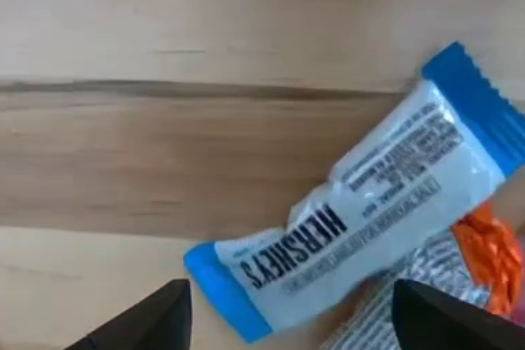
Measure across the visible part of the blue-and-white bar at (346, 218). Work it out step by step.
Physical size ≈ 9.1 cm
Edges: (222, 317), (500, 96)
Size in pixels = √((500 − 222)² + (317 − 96)²) = 355 px
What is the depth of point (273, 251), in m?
0.11
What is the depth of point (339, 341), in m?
0.13
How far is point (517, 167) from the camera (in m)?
0.10
